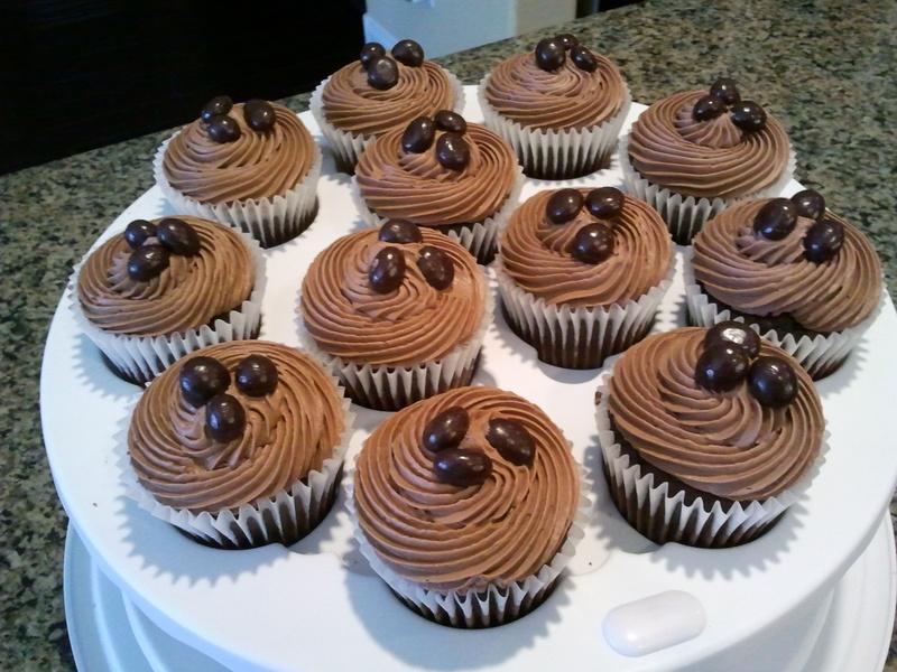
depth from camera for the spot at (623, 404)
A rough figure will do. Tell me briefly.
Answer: Depth: 42 cm.
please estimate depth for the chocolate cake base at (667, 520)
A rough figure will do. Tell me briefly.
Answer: Close to 41 cm.
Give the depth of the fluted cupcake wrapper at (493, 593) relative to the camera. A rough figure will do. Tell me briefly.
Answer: Roughly 38 cm from the viewpoint.
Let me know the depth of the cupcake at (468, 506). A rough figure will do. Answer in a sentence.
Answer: It's 39 cm away.
